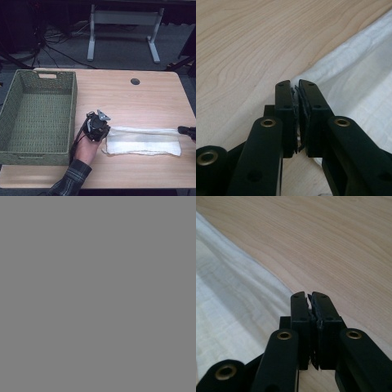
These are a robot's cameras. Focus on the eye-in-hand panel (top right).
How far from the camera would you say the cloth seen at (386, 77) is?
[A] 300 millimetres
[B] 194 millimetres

[B]

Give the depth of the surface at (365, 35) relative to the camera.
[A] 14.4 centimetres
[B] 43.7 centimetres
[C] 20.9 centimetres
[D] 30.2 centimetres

[C]

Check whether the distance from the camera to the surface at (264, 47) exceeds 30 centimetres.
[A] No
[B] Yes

[A]

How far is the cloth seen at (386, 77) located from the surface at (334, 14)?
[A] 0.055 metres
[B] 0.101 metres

[B]

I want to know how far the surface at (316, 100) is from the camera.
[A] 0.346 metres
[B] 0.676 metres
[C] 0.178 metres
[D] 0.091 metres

[D]

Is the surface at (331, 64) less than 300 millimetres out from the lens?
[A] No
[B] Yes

[B]

